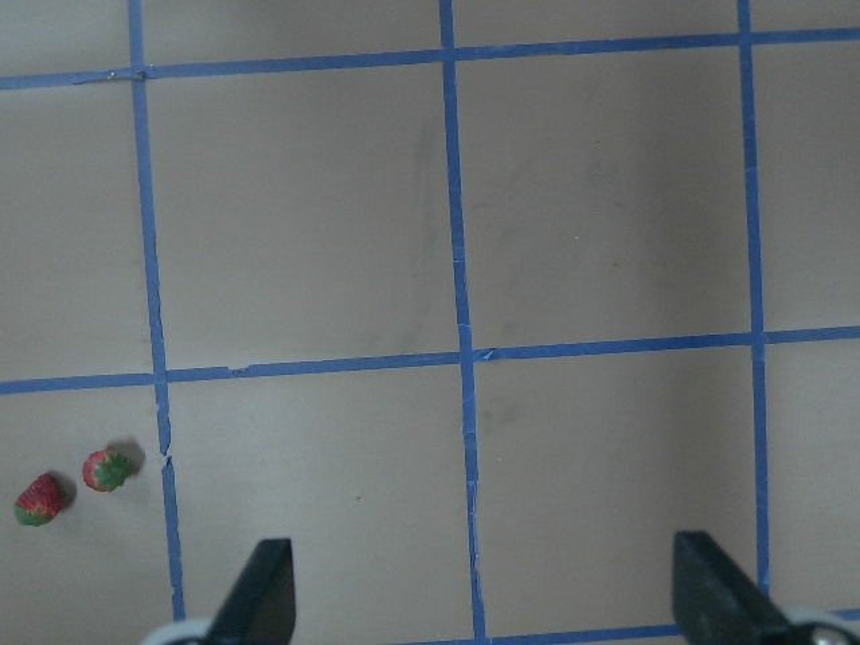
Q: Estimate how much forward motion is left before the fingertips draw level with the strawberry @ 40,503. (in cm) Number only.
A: 29.9
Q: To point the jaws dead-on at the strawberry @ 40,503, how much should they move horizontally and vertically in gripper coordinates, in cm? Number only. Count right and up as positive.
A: -31.3, -11.0
